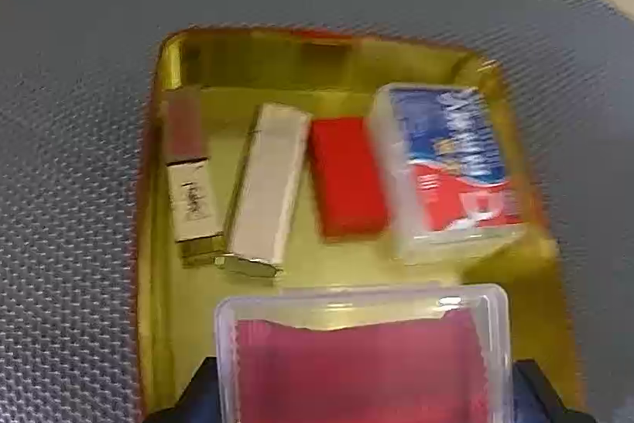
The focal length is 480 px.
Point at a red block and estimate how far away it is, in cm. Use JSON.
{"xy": [347, 177], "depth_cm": 23.5}
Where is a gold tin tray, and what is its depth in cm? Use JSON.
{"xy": [152, 320], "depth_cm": 19.5}
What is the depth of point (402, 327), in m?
0.11
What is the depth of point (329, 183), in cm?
23.2
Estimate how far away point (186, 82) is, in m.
0.23
